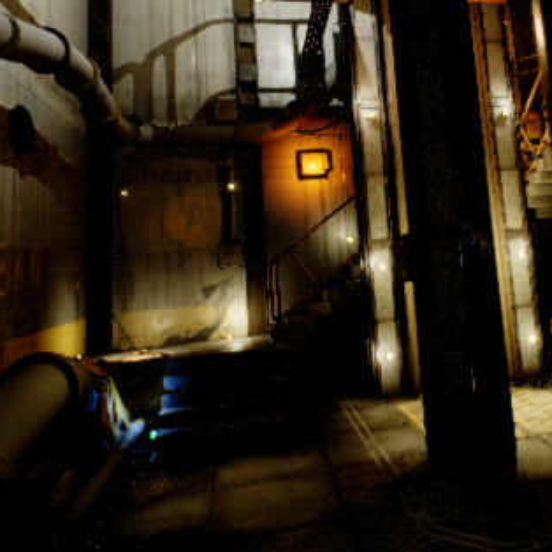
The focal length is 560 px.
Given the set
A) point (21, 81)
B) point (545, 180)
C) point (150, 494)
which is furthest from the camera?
point (545, 180)

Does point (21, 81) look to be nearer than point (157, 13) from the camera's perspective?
Yes

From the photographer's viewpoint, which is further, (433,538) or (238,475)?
(238,475)

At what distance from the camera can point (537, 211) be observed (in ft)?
40.1

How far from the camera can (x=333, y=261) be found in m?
14.1

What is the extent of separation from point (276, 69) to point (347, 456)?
954cm

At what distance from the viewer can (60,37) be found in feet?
26.0

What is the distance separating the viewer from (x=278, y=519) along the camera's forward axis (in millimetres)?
6880

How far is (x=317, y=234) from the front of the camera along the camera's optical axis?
1408 centimetres

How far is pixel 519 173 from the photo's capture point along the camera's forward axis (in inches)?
454

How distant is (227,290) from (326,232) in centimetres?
269

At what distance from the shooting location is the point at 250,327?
13857mm

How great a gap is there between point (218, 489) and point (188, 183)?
7803 millimetres

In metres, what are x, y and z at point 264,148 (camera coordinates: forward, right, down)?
(14.01, -0.24, -3.23)

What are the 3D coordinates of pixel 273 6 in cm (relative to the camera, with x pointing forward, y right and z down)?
(1395, -10, -704)

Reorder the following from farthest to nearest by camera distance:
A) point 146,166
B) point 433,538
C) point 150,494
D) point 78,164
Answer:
point 146,166 → point 78,164 → point 150,494 → point 433,538

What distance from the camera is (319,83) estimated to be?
13.5 metres

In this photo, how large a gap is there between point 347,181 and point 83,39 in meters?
6.98

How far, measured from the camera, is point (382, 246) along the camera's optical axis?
11.5m

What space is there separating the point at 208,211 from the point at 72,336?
3.77m

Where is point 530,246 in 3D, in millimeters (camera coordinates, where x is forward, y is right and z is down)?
(11566, 5533, -606)

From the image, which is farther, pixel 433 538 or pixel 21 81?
pixel 21 81

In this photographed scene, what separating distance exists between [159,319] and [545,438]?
8.88 meters
